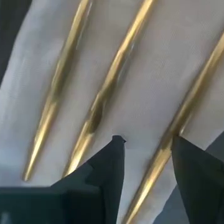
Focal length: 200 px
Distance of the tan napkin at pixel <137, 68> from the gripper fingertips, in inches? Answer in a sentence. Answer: The straight-line distance between the gripper tips and the tan napkin at pixel <137, 68> is 1.6in.
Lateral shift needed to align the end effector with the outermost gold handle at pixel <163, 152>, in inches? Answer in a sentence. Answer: Measured sideways from the fingers, the position of the outermost gold handle at pixel <163, 152> is 0.3in to the right.
